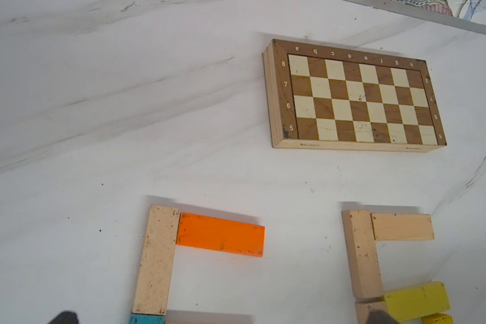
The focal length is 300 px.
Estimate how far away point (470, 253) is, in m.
0.39
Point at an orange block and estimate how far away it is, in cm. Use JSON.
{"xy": [205, 232], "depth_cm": 29.2}
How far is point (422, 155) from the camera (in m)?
0.42
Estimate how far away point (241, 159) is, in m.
0.34
